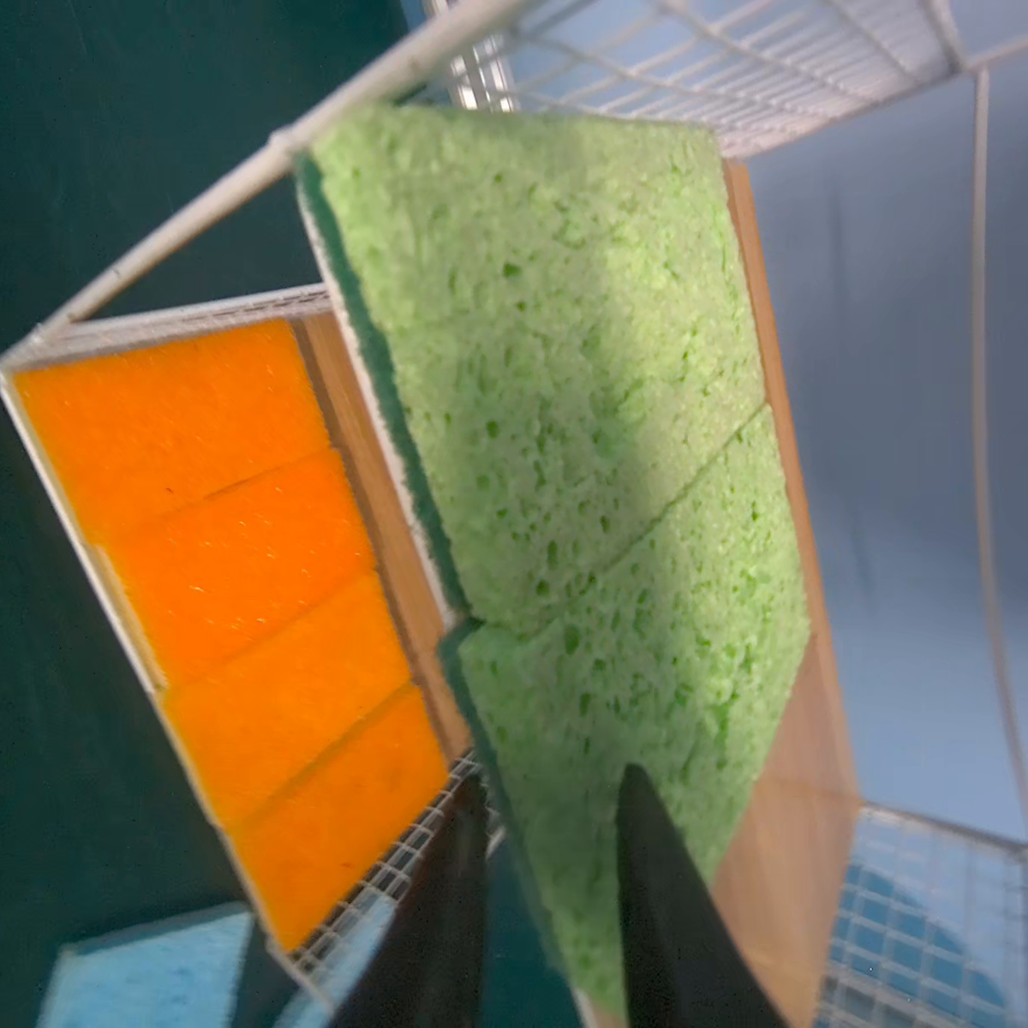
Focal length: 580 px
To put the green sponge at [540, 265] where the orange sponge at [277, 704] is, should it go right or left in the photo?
Left.
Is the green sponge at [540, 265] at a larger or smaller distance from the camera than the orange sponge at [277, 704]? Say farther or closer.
Closer.
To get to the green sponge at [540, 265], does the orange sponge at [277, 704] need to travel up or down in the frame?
Up.
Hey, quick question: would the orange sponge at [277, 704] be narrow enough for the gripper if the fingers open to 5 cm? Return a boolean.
False
